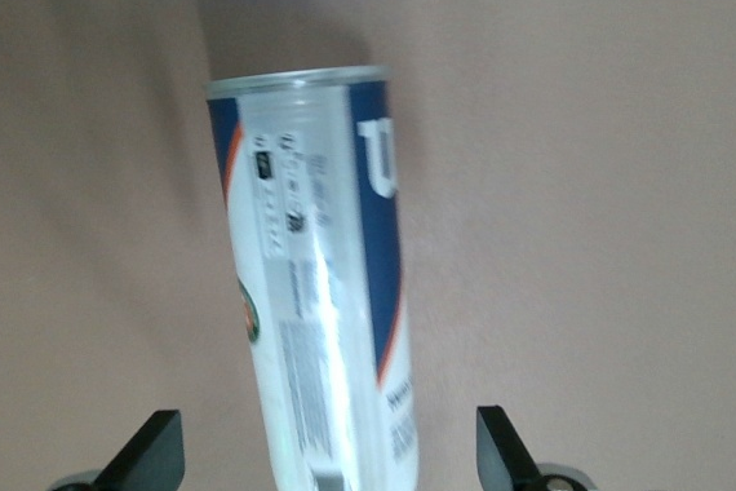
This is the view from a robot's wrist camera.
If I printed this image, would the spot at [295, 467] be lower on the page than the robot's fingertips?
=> yes
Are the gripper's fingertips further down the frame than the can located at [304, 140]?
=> yes
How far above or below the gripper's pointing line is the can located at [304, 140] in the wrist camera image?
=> up 90 millimetres
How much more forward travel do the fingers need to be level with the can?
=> roughly 9 millimetres
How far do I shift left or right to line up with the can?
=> left 8 millimetres
